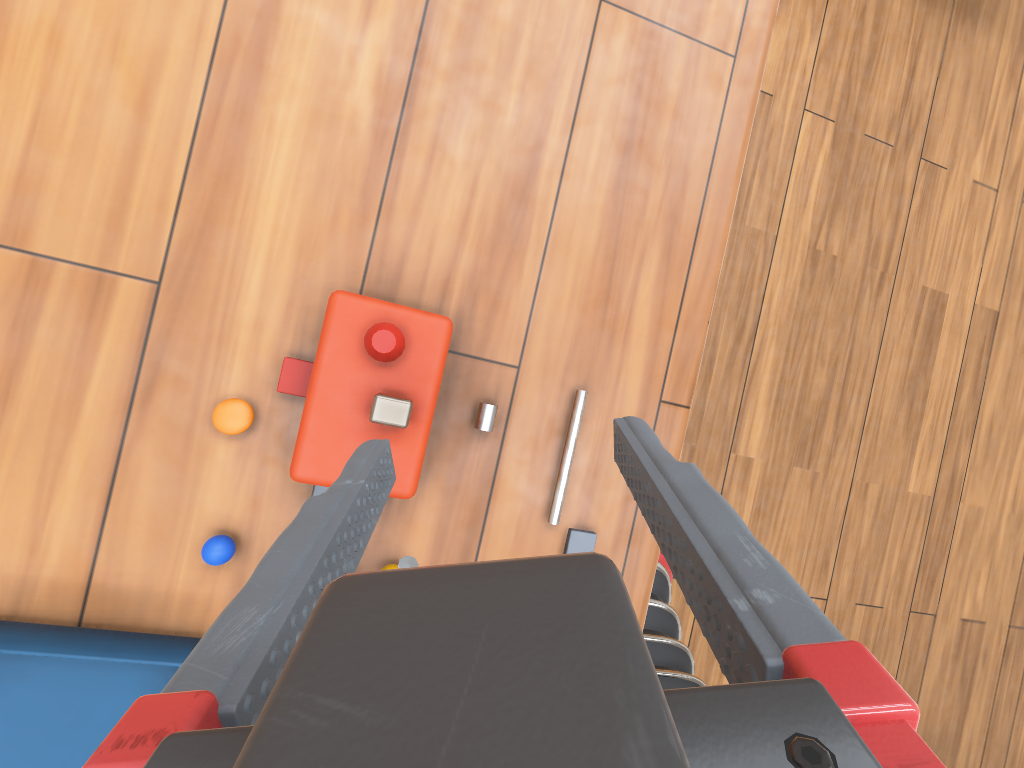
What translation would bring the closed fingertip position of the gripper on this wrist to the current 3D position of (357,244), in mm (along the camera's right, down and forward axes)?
(-121, -136, 197)

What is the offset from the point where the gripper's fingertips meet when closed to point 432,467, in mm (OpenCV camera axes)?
(-64, 47, 216)

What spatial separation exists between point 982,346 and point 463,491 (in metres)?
2.31

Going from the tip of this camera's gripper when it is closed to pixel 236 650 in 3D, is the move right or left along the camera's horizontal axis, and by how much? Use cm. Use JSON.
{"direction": "left", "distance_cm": 4.4}

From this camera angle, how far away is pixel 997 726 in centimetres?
183.2

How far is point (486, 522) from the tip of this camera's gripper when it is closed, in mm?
247

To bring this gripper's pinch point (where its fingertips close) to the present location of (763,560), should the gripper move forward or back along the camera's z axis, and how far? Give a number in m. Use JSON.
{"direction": "back", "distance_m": 0.079}

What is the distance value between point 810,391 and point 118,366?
183.6cm

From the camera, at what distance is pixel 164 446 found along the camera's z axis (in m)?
0.34

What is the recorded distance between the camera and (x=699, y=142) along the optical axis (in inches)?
16.71

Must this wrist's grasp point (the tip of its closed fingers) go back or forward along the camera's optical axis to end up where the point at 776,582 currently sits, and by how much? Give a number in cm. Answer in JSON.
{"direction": "back", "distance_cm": 8.4}

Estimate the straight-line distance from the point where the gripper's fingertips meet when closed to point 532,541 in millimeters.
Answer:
264

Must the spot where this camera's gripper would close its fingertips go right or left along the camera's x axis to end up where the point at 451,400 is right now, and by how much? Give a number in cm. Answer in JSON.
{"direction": "left", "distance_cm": 4.8}

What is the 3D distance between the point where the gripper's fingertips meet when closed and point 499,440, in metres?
0.23

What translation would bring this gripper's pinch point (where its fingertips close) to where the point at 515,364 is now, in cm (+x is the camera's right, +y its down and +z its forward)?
(0.6, -4.1, 22.8)

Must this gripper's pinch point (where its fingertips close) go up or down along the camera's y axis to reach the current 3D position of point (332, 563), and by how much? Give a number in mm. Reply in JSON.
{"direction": "down", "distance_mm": 19}

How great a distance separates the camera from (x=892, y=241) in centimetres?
164.4

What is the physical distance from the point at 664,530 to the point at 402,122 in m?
0.38

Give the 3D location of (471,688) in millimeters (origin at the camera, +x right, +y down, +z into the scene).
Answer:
(-3, 23, 34)

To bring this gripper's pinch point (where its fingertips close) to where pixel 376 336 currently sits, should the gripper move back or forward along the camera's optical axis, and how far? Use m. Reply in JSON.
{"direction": "forward", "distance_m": 0.139}
